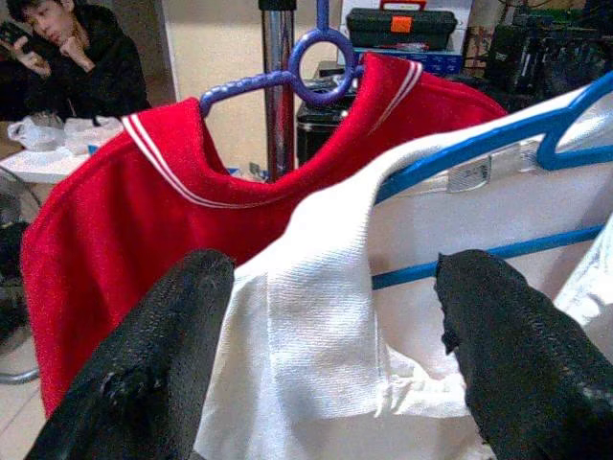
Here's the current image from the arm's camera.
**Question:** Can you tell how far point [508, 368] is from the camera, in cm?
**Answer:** 7.1

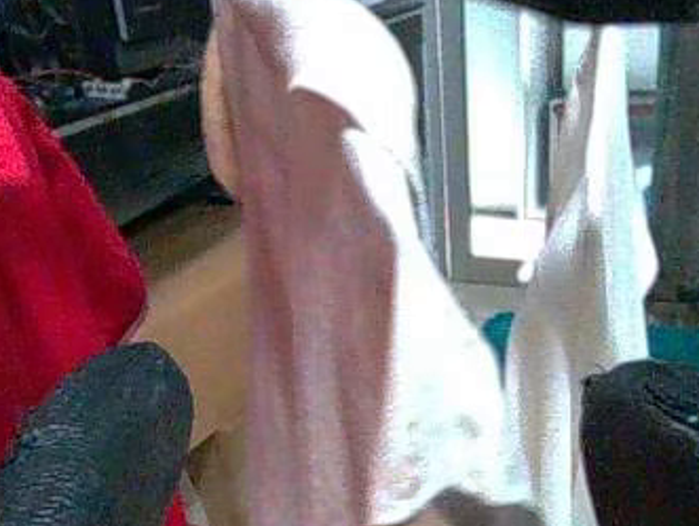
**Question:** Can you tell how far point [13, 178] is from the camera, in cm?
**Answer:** 23.3

